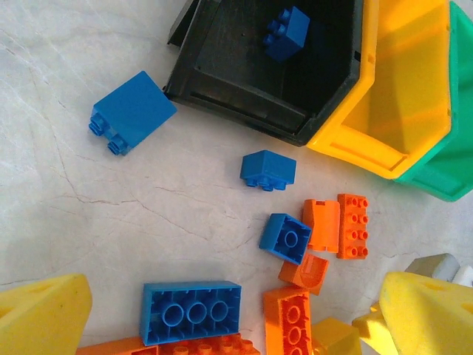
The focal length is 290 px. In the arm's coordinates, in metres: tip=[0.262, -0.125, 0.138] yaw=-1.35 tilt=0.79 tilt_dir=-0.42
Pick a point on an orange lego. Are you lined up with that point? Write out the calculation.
Orange lego: at (353, 218)
Where the gripper would land if lowered vertically: (140, 255)
Gap right in the image: about 0.201 m
Gap up in the image: about 0.024 m
Image right, in the arm's axes = (cos(yaw), sin(yaw)) = (cos(-1.35), sin(-1.35)) = (0.219, -0.976)
Image up, in the arm's axes = (-sin(yaw), cos(yaw)) = (0.976, 0.219)
Move = gap right * image right + gap up * image up = 0.201 * (0.219, -0.976) + 0.024 * (0.976, 0.219) = (0.067, -0.191) m
Goal = tip + move = (0.262, -0.125) + (0.067, -0.191) = (0.329, -0.316) m
Distance to move = sqrt(0.067^2 + (-0.191)^2) = 0.202 m
Lined up (within 0.02 m)? 0.202 >= 0.02, so no
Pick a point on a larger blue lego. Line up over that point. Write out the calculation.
Larger blue lego: at (284, 41)
Where the gripper would land if lowered vertically: (140, 255)
Gap right in the image: about 0.104 m
Gap up in the image: about 0.172 m
Image right, in the arm's axes = (cos(yaw), sin(yaw)) = (cos(-1.35), sin(-1.35)) = (0.219, -0.976)
Image up, in the arm's axes = (-sin(yaw), cos(yaw)) = (0.976, 0.219)
Move = gap right * image right + gap up * image up = 0.104 * (0.219, -0.976) + 0.172 * (0.976, 0.219) = (0.191, -0.064) m
Goal = tip + move = (0.262, -0.125) + (0.191, -0.064) = (0.453, -0.189) m
Distance to move = sqrt(0.191^2 + (-0.064)^2) = 0.201 m
Lined up before the move (within 0.02 m)? 0.201 >= 0.02, so no
